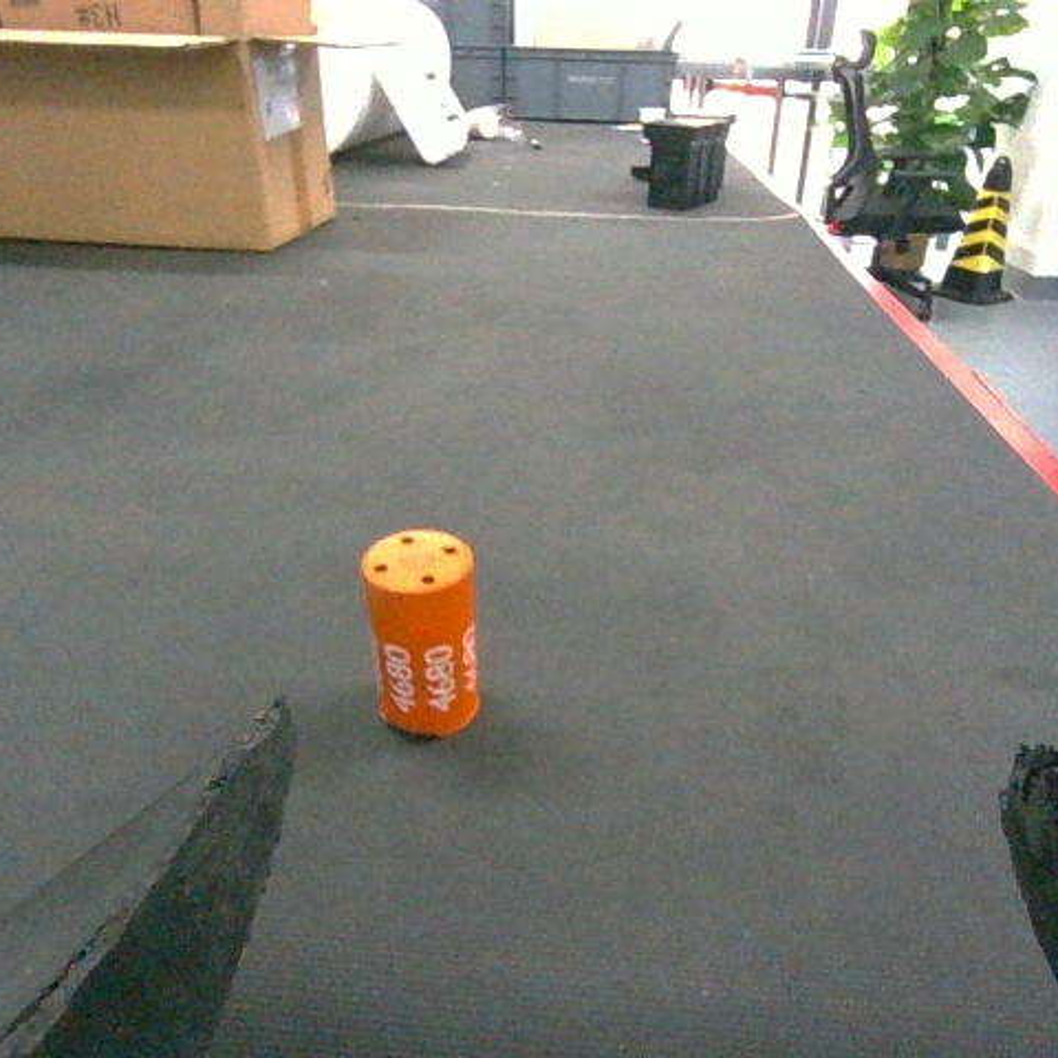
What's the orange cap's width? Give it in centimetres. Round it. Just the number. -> 4
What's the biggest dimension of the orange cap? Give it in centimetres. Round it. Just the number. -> 9
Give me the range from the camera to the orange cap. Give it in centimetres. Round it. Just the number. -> 35
